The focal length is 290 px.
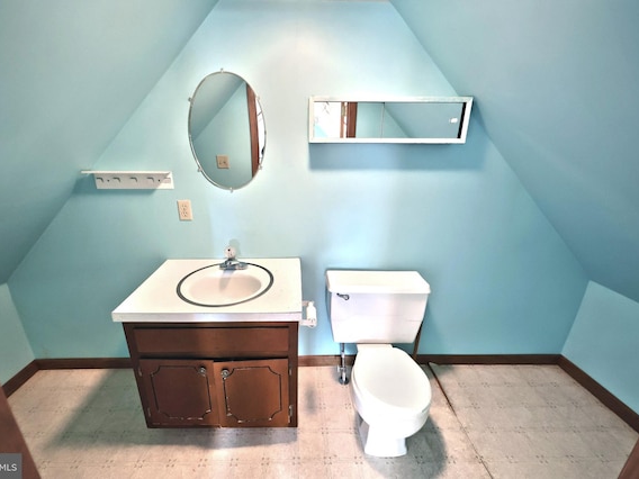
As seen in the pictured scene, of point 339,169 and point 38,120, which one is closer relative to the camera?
point 38,120

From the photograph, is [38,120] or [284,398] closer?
[38,120]

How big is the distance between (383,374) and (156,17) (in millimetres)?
1806

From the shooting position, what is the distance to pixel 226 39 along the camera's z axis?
1331 mm

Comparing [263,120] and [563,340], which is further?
[563,340]

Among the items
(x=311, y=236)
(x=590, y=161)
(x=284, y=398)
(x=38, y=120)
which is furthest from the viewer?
(x=311, y=236)

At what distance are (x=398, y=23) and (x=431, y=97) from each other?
0.39 m

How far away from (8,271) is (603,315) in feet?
11.2

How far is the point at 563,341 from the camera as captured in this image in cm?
198

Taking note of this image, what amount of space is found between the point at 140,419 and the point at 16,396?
83 centimetres

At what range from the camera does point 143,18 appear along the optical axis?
3.32 feet

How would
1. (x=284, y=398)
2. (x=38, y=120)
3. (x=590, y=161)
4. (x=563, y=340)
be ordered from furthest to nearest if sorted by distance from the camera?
(x=563, y=340) > (x=284, y=398) > (x=590, y=161) > (x=38, y=120)

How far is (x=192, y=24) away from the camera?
125 cm

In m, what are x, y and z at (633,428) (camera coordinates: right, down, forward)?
(1.66, 1.01, 1.61)

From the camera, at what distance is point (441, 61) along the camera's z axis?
1.40 metres

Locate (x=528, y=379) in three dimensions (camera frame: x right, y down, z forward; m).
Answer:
(1.33, 0.90, 1.91)

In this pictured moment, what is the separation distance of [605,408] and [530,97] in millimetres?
1820

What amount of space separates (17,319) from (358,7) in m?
2.57

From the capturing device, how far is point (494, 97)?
129 cm

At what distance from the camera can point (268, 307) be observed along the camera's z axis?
1.19 metres

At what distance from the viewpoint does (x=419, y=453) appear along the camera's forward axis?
1.43 meters

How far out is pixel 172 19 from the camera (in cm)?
113

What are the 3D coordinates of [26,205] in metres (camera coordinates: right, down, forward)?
(-1.35, -0.16, 1.24)
